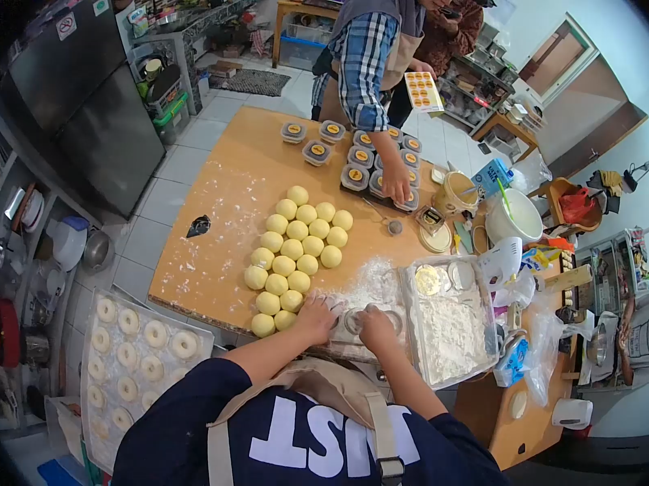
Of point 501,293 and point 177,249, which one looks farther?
point 501,293

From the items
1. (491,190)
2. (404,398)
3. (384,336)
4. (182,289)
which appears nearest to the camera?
(404,398)

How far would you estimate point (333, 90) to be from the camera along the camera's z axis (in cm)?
77.2

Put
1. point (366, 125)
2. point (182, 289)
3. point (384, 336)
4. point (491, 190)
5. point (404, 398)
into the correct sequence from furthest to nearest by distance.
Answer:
point (491, 190)
point (366, 125)
point (182, 289)
point (384, 336)
point (404, 398)

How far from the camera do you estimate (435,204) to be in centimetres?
77.6

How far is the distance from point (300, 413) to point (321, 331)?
0.960ft

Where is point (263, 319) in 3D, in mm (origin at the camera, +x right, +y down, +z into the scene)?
(-145, 178, 555)

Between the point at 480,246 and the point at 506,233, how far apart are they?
121mm

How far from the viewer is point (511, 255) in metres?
0.59

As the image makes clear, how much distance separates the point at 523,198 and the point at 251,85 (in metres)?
2.15

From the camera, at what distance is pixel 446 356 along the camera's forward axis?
0.59 m

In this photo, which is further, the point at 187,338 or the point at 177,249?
the point at 177,249

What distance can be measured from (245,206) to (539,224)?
0.98m

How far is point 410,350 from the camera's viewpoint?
60.2 centimetres

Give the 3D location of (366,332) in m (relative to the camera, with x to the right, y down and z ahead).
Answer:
(0.087, 0.188, 0.497)

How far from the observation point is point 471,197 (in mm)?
715

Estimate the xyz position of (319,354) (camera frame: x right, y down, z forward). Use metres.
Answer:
(-0.014, 0.271, 0.568)

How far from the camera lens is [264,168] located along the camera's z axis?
72.2 cm

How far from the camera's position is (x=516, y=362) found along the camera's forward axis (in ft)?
1.86

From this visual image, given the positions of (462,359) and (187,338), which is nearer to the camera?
(187,338)

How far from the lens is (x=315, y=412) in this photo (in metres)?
0.22

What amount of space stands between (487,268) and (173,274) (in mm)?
915

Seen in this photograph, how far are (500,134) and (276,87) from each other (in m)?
2.38
